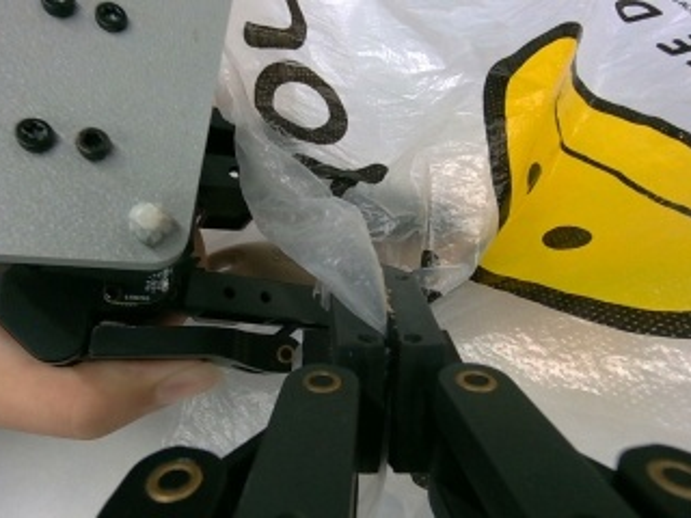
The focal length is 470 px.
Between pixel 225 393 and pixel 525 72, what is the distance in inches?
7.68

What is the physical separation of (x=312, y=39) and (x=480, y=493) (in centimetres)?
23.7

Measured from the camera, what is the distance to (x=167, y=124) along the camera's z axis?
6.7 centimetres

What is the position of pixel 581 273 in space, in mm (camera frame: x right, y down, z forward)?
(93, 6, 189)

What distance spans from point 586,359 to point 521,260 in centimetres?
4.4

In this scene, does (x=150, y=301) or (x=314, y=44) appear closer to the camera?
(x=150, y=301)

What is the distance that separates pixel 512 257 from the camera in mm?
196

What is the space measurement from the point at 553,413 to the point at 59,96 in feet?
0.578

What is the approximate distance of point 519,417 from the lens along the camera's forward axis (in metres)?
0.075

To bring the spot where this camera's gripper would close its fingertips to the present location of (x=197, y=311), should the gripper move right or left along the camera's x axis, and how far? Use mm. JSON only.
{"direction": "left", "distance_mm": 43}

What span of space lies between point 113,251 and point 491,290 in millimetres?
159

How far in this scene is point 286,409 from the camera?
7.7 cm

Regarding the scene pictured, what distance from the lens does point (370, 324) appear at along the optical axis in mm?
108

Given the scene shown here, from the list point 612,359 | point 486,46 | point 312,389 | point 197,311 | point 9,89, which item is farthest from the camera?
point 486,46

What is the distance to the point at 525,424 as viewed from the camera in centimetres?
7.3

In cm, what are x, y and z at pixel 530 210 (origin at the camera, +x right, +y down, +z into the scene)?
(7.8, -2.1, 20.2)

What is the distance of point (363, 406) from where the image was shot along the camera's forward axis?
0.095 meters

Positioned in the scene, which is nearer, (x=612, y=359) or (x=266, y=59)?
(x=612, y=359)

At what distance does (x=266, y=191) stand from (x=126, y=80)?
2.88 inches

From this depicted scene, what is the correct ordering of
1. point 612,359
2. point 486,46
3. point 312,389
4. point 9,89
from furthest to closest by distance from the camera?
point 486,46
point 612,359
point 312,389
point 9,89

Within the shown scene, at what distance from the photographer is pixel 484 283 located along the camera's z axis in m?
0.194

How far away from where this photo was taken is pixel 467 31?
0.227 m

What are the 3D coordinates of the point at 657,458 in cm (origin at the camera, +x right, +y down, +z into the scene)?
(4.6, 3.0, 7.1)

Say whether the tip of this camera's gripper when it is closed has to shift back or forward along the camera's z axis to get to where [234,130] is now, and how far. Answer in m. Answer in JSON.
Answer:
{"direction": "forward", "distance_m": 0.029}

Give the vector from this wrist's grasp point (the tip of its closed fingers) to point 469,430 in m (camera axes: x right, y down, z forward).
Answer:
(0.015, 0.018, -0.041)

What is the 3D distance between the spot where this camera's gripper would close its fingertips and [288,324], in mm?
34

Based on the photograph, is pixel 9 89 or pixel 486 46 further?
pixel 486 46
